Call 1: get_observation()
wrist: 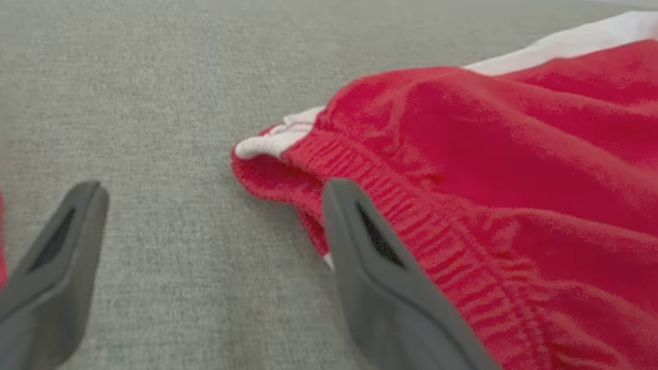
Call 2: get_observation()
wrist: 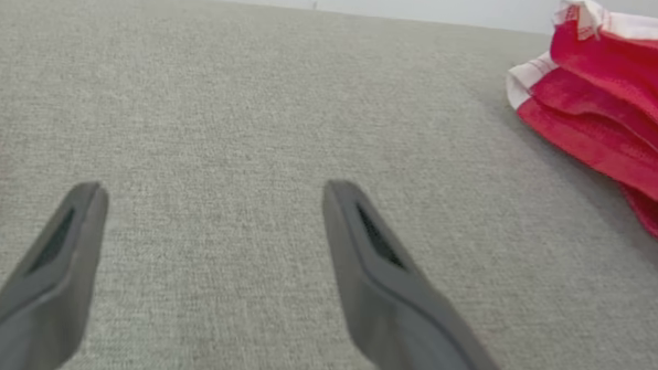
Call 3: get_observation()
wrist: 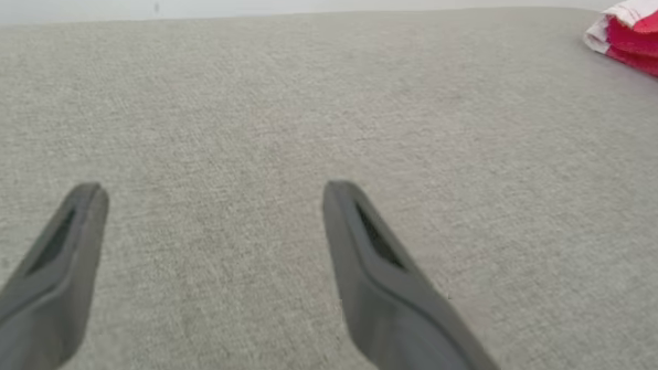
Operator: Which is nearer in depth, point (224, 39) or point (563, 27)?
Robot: point (224, 39)
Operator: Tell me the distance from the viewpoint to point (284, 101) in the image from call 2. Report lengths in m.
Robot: 0.272 metres
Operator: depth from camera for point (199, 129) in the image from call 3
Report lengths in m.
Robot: 0.230 metres
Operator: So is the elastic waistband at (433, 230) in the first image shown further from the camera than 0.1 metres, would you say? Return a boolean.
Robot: true
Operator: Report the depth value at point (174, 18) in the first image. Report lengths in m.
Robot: 0.273 metres
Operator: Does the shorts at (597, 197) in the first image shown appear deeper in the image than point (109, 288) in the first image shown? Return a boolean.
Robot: true
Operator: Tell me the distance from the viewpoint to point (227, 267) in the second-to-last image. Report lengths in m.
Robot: 0.186 metres
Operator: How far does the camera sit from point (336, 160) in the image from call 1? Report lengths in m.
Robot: 0.166 metres
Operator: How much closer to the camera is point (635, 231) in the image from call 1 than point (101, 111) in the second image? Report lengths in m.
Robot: 0.065 metres
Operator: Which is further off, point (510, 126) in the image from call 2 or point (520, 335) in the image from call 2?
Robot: point (510, 126) in the image from call 2
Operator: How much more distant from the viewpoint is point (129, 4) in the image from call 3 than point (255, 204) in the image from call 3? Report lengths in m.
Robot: 0.369 metres
